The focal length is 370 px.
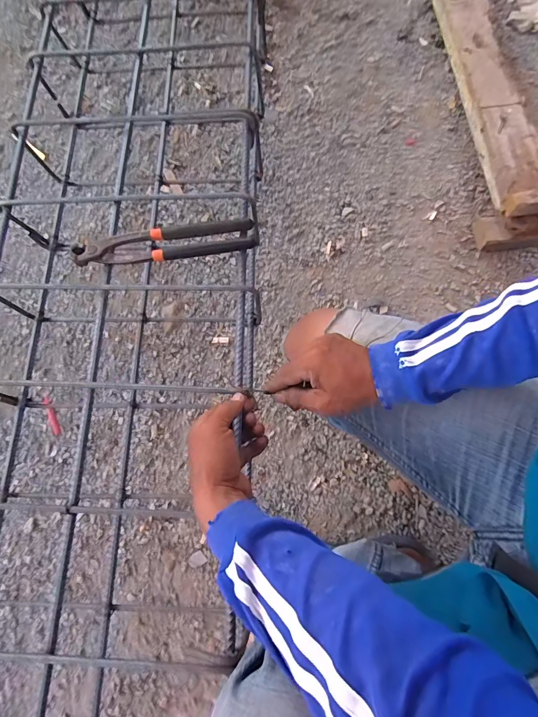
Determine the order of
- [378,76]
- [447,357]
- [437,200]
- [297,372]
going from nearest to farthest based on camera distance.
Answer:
1. [447,357]
2. [297,372]
3. [437,200]
4. [378,76]

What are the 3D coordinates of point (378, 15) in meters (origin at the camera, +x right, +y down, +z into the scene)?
(0.266, -0.835, 0.907)

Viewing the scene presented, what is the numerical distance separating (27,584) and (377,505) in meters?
0.61

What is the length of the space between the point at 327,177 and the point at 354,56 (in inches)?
13.46

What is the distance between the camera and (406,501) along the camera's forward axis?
646mm

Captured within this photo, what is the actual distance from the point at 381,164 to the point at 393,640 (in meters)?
0.86

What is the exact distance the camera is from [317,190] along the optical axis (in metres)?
0.80

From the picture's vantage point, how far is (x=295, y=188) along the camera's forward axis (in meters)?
0.80

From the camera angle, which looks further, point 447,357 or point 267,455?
point 267,455

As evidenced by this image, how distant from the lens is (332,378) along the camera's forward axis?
0.36 metres

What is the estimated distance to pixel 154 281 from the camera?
74.5cm

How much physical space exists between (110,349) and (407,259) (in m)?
0.62

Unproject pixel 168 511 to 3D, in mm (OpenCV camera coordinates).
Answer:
(-175, 268, 650)

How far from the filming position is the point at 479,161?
2.640 feet

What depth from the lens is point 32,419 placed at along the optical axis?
2.261ft

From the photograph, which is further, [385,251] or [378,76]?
[378,76]

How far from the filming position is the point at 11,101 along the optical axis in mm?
859

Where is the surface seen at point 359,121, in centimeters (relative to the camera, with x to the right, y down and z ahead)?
(20.3, -53.3, 83.8)

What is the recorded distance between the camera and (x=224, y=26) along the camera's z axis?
2.937 feet

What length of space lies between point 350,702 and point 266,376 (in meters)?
0.53

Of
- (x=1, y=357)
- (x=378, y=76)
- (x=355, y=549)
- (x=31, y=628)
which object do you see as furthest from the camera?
(x=378, y=76)

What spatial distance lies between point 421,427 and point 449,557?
364mm

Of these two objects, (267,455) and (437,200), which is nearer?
(267,455)
